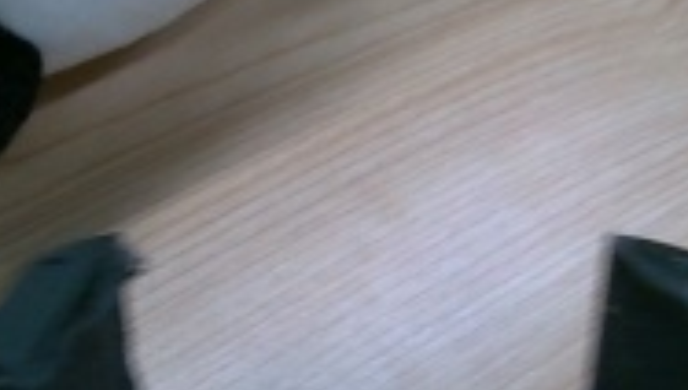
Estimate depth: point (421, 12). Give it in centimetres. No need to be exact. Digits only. 17
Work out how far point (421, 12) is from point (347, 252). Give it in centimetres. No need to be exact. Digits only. 6
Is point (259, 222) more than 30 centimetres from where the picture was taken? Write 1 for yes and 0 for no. 0
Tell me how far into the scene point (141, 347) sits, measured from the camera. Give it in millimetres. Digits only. 129
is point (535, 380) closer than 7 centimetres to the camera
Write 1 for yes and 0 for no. 0
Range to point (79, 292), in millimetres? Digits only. 82
